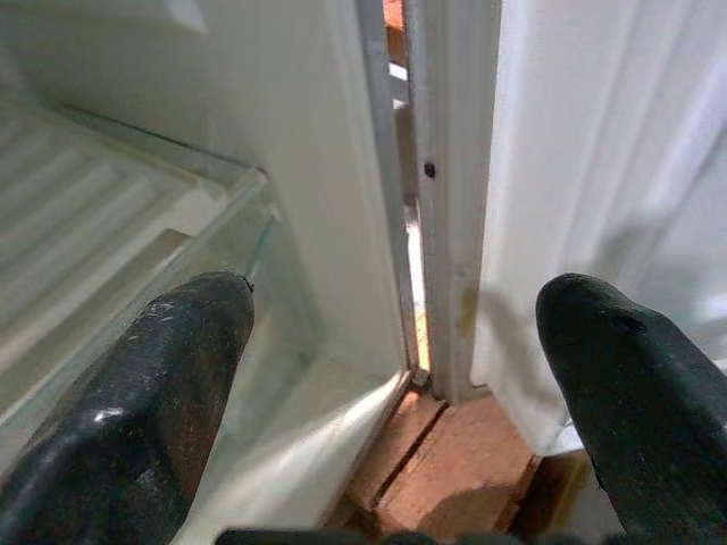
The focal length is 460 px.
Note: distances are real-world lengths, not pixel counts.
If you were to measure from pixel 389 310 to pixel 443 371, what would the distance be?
3.35 inches

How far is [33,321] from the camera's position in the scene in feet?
0.67

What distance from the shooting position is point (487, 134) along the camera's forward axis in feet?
0.68

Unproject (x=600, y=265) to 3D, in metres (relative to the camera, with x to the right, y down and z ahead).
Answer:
(0.095, -0.003, 0.186)

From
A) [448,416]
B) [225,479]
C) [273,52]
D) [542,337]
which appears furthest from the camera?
[448,416]

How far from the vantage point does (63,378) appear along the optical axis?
8.76 inches

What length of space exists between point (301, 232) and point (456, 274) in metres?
0.11

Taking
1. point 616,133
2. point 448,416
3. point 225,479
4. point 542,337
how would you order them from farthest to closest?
point 448,416 > point 225,479 > point 616,133 > point 542,337

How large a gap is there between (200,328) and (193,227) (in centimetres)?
19.6

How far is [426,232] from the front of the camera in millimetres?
271

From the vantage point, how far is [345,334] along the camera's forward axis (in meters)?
0.43

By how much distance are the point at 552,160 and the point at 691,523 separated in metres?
0.15

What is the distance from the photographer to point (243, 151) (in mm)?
283

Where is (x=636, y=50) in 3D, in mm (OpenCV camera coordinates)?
(75, -62, 127)

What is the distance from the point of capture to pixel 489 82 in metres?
0.19

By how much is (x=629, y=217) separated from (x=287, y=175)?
0.19 m

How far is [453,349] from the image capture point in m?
0.36

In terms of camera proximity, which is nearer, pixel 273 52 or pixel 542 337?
pixel 542 337

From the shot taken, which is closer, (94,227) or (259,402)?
(94,227)

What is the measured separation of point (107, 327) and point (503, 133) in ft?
0.70

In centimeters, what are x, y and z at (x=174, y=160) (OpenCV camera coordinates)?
(-11.1, -6.5, 26.5)

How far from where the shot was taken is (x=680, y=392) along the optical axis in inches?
2.42

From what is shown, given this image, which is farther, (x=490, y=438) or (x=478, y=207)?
(x=490, y=438)
